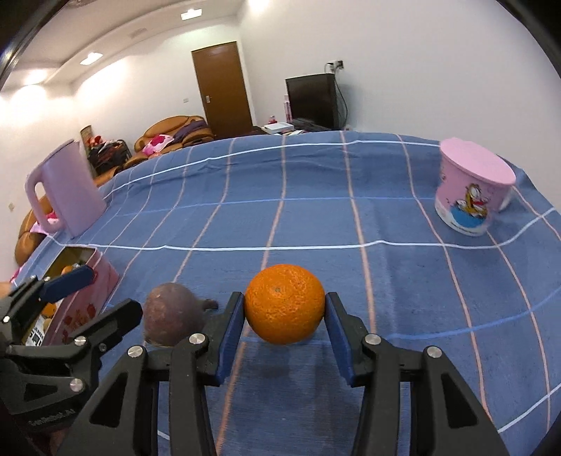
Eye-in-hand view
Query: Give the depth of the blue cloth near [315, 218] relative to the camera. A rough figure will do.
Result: 23 cm.
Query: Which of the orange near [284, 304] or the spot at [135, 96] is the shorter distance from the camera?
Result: The orange near [284, 304].
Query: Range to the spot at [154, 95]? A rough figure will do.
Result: 278 cm.
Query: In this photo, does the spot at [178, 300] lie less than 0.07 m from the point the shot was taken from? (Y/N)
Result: N.
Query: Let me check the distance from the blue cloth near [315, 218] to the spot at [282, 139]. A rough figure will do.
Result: 15 cm.
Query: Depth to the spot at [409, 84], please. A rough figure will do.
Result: 72 cm.
